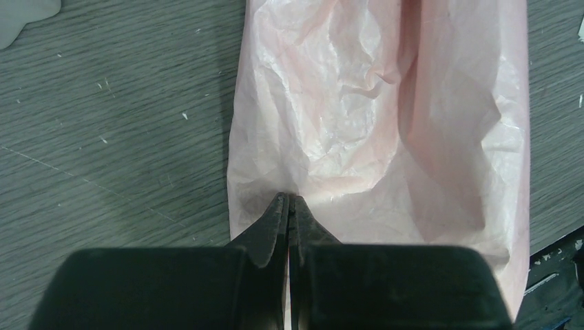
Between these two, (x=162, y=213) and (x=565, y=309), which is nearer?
(x=162, y=213)

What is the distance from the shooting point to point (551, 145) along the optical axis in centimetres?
19.8

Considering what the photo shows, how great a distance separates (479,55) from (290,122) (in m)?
0.080

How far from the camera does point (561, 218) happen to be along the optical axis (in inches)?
8.43

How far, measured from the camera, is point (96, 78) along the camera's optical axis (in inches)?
4.70

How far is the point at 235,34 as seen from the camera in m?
0.131

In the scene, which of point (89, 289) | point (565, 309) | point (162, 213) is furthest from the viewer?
point (565, 309)

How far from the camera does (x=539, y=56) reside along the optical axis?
7.12 inches

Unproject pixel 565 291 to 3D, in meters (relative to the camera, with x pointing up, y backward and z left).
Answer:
(-0.096, -0.229, -0.212)

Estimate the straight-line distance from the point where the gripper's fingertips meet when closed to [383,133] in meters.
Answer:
0.060

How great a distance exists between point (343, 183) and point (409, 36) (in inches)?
3.14

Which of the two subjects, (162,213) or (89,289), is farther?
(162,213)

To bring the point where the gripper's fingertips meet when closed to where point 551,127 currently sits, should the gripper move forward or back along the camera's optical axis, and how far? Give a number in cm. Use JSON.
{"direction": "forward", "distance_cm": 4.5}

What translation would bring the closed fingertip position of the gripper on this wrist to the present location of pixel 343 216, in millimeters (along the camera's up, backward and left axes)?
(-8, -8, -30)

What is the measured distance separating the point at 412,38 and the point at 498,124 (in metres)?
0.060

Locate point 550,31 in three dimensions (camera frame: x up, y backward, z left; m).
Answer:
(0.083, -0.180, -0.158)

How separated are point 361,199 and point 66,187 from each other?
136 millimetres

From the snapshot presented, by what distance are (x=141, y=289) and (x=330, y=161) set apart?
0.386 feet

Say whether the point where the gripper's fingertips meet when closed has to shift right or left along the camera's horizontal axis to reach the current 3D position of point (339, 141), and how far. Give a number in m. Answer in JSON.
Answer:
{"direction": "right", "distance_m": 0.026}

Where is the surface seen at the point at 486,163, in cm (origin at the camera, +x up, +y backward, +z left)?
(0.1, -11.9, -7.8)

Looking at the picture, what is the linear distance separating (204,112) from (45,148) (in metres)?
0.064

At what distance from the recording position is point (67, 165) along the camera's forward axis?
12.2 centimetres

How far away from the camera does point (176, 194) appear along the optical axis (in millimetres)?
136

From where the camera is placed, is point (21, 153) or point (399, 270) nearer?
point (399, 270)

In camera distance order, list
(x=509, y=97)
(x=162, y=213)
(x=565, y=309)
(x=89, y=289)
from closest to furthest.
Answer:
(x=89, y=289)
(x=509, y=97)
(x=162, y=213)
(x=565, y=309)

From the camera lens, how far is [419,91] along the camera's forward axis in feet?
0.461

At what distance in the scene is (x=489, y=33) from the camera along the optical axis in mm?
112
